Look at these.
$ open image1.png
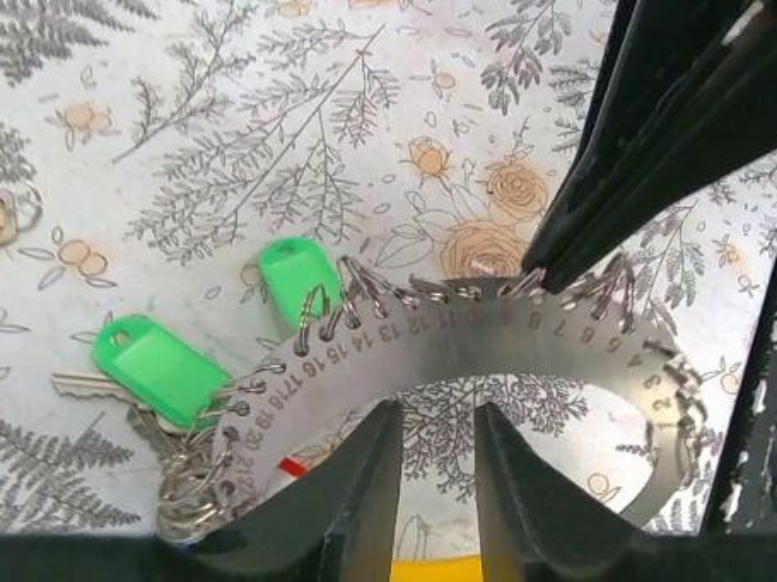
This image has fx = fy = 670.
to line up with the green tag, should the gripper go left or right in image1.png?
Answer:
left
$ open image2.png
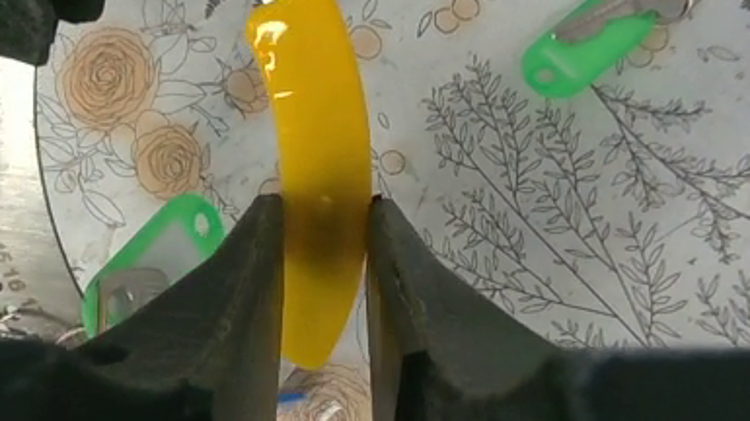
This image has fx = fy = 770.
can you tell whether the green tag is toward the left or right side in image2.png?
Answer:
right
